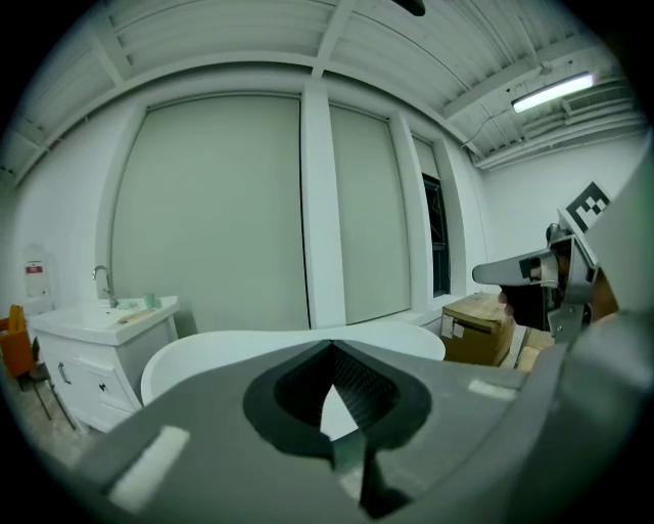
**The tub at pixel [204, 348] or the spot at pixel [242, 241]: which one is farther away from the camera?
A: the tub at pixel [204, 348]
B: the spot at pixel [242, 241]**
B

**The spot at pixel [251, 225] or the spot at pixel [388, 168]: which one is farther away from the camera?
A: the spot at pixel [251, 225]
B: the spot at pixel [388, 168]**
B

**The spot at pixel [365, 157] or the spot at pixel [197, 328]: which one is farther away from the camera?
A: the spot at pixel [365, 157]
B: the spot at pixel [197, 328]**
A

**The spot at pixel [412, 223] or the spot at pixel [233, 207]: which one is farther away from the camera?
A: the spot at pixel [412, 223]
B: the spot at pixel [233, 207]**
A

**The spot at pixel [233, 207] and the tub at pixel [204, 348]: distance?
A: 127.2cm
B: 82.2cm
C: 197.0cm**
B

